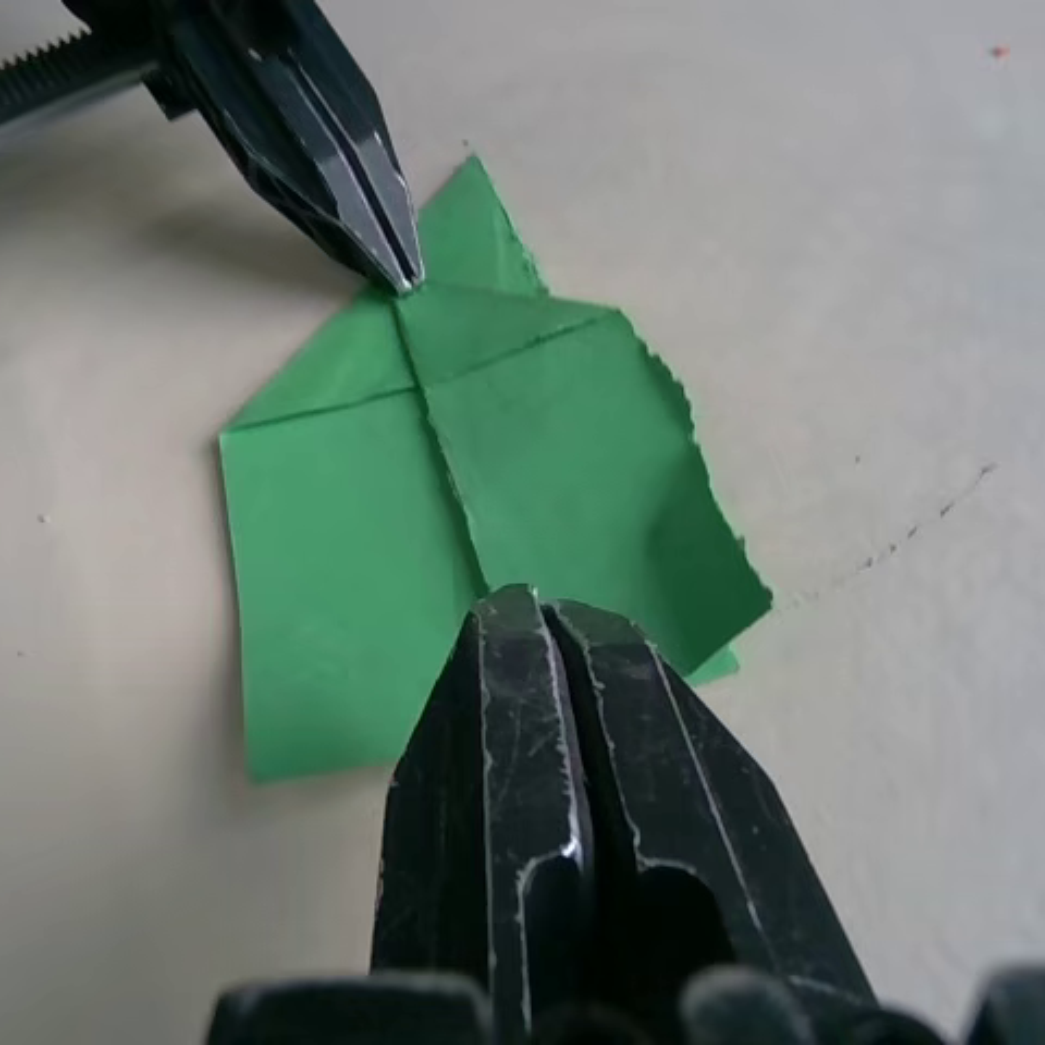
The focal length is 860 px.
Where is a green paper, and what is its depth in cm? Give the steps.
Pixel: (480, 434)
Edge pixels: (230, 512), (683, 395)
Apparent span = √((683 − 230)² + (512 − 395)²) = 468 px
True span ≈ 8.4 cm
Distance = focal length × true span / apparent span = 860 × 8.4 / 468 = 15.4 cm
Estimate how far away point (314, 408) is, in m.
0.17
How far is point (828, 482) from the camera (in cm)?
13.9
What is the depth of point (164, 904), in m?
0.12
